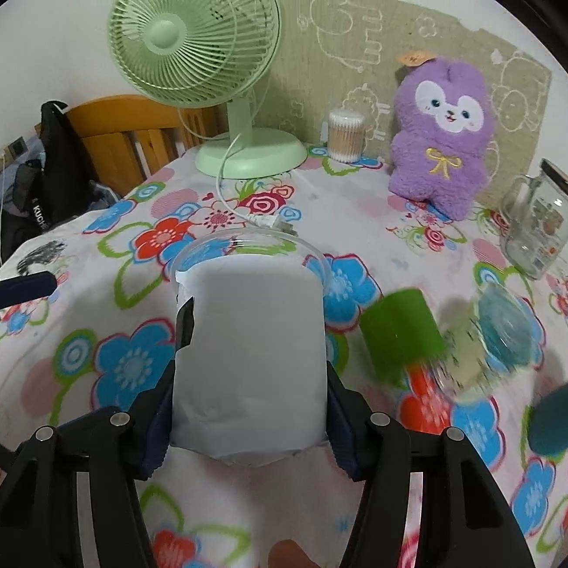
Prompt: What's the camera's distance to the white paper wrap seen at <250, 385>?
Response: 8.3 centimetres

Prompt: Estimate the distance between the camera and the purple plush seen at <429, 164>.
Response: 23.3 centimetres

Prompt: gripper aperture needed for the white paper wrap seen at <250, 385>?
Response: 5.5 centimetres

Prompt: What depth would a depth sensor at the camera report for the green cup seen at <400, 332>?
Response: 13.9 centimetres

